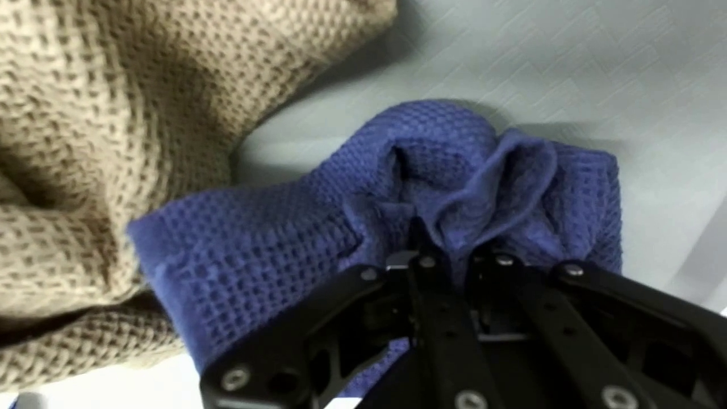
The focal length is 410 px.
- Camera distance of the spot at <706, 155>? Use cm. No need to be exact.
- about 16 centimeters
- How distant is the brown cloth at pixel <159, 114> from the navy-blue waffle cloth at pixel <261, 255>? Use cm. No need to be exact.
- about 5 centimeters
- What is the distance between the spot at <541, 242> and the spot at <126, 264>, measured point to point? Use cm. No need to be exact.
- about 13 centimeters
- distance from camera to the brown cloth at pixel <159, 114>? Use cm. No need to be exact.
- about 12 centimeters
